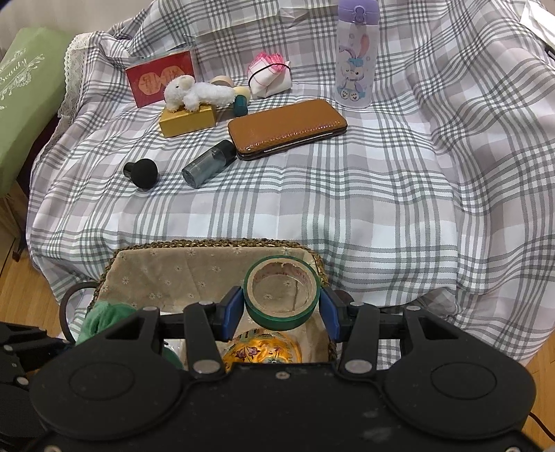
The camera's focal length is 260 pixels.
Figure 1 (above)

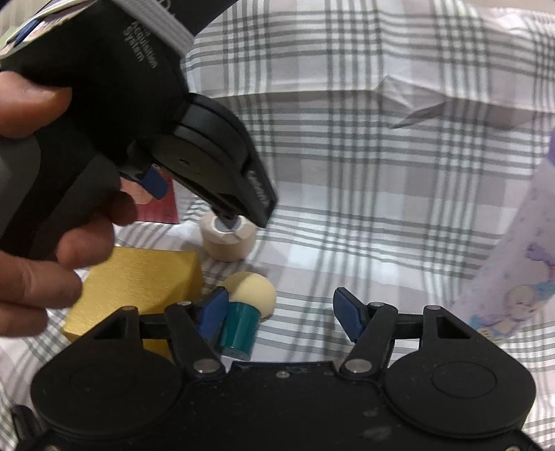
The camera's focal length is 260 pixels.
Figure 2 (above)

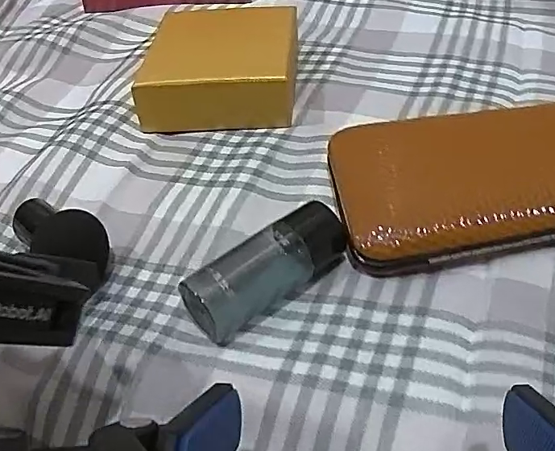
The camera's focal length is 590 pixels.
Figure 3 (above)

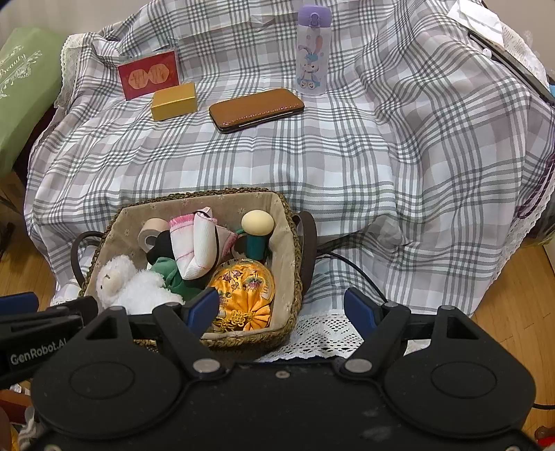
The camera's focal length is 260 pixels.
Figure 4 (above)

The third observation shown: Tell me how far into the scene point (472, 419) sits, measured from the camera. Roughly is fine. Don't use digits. eight inches
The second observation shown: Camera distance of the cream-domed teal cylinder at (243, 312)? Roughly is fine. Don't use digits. six inches
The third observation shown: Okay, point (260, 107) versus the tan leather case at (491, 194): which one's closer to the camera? the tan leather case at (491, 194)
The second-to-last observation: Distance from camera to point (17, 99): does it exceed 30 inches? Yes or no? no
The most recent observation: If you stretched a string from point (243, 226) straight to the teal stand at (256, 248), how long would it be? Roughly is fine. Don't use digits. one inch
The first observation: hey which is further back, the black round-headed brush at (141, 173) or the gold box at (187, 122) the gold box
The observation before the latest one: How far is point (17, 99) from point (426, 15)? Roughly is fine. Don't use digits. eleven inches
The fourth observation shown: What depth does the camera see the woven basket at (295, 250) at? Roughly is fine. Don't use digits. ten inches
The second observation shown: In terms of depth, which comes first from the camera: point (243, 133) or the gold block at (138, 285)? point (243, 133)
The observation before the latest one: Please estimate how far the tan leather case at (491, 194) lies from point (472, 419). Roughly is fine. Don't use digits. four inches
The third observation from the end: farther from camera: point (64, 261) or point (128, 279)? point (128, 279)
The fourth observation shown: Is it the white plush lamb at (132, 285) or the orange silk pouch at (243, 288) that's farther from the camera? the orange silk pouch
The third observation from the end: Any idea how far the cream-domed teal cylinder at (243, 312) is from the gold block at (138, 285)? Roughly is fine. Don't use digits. three inches
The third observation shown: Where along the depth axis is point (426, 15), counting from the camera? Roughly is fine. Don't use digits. sixteen inches
